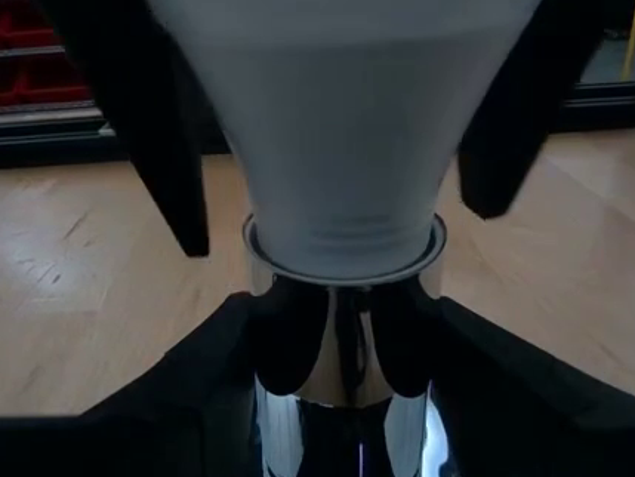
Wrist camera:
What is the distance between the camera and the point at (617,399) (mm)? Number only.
64

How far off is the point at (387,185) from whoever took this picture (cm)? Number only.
6.9

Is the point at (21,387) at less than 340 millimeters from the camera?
yes

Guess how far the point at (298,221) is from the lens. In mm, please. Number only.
75

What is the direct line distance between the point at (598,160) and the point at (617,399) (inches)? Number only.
12.5

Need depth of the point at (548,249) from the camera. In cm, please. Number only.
23.4

